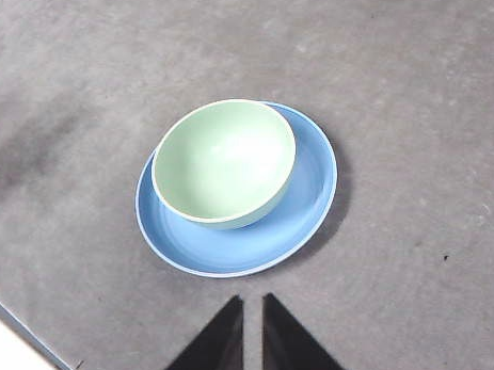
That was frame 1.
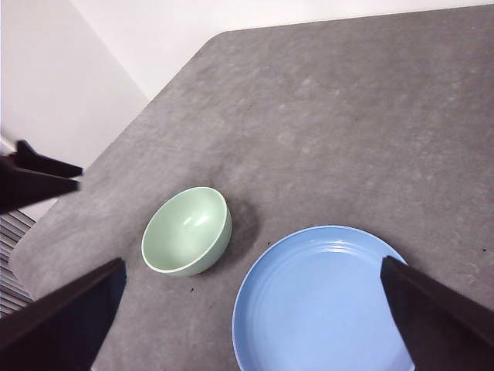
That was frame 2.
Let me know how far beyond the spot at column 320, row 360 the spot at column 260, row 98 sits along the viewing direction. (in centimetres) ~34 centimetres.
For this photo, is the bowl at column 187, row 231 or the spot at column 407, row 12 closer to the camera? The bowl at column 187, row 231.
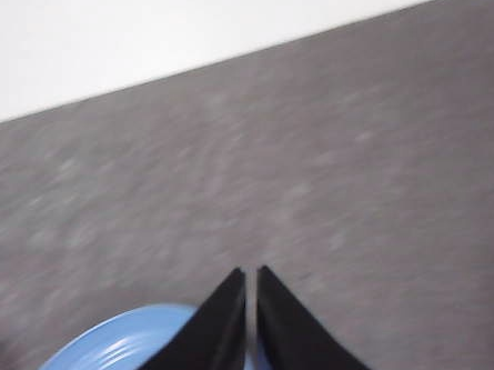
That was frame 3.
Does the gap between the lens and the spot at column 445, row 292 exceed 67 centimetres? No.
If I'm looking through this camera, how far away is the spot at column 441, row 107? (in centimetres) ~48 centimetres.
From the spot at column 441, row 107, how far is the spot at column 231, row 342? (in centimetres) ~45 centimetres.
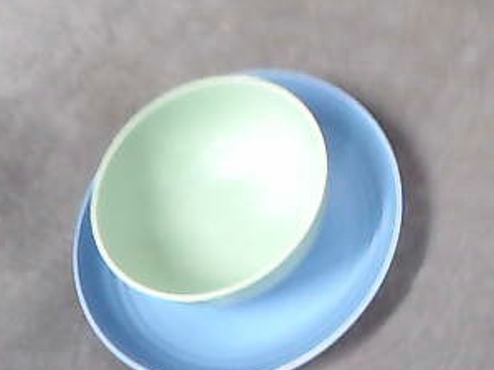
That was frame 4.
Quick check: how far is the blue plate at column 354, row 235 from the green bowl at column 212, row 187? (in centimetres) ~9 centimetres.
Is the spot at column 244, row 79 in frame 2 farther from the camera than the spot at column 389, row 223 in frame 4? Yes.
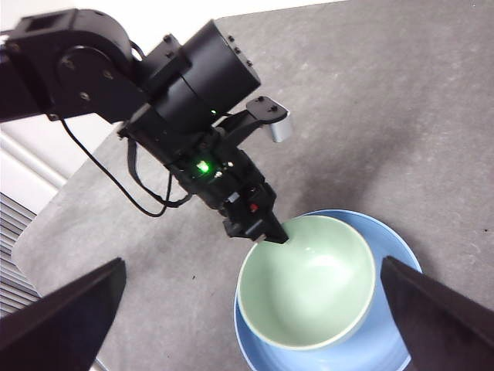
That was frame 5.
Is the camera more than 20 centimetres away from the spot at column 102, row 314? No.
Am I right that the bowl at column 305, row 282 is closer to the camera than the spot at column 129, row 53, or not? No.
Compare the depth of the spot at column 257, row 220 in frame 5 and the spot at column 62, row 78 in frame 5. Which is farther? The spot at column 257, row 220 in frame 5.
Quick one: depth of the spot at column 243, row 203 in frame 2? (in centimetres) ~53 centimetres.
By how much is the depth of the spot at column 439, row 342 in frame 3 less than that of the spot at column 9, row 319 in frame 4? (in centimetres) 16 centimetres.
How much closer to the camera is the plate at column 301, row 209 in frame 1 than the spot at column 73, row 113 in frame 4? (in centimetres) 9 centimetres.
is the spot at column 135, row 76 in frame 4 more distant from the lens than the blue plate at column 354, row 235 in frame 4 Yes.
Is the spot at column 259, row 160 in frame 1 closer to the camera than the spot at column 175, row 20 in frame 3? Yes.
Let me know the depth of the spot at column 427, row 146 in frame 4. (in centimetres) ~44 centimetres.
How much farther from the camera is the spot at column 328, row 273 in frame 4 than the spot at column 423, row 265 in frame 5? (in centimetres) 6 centimetres.
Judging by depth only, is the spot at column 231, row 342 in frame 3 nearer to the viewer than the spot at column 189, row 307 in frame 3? Yes.
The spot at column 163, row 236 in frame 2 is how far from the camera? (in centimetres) ~53 centimetres.
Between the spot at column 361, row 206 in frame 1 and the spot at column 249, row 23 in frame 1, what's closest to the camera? The spot at column 361, row 206 in frame 1.
